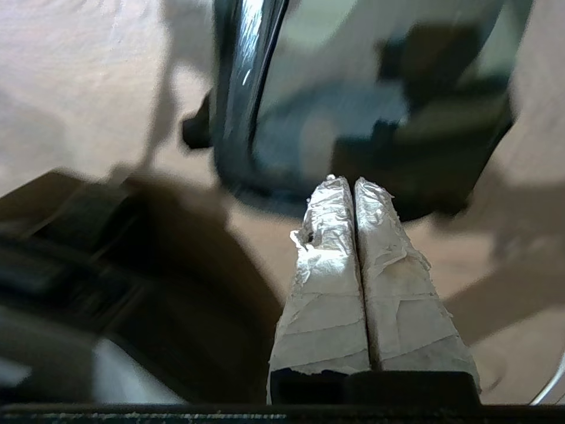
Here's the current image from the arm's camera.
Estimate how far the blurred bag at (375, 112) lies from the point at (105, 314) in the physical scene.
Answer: 27.2 cm
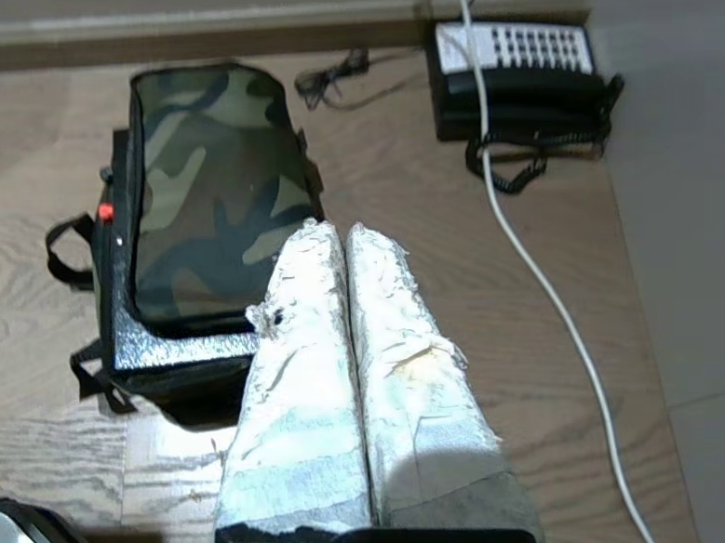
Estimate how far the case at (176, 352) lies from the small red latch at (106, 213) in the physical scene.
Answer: 18.5 cm
